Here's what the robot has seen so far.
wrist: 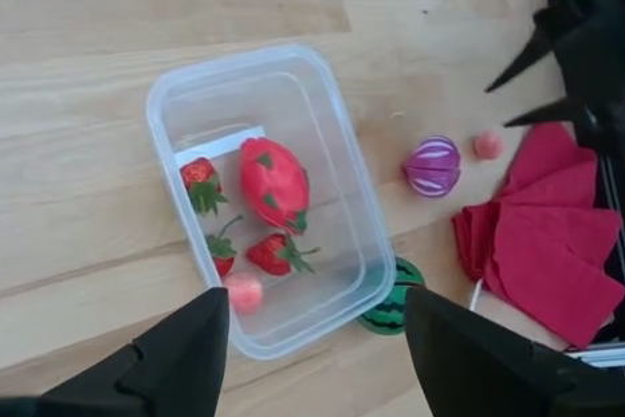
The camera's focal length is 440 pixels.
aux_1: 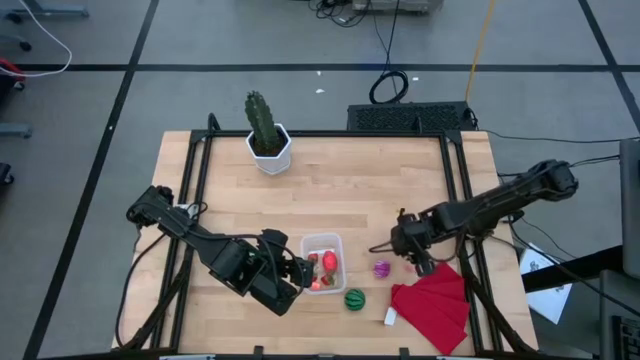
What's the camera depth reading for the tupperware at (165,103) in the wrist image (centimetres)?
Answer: 23.9 cm
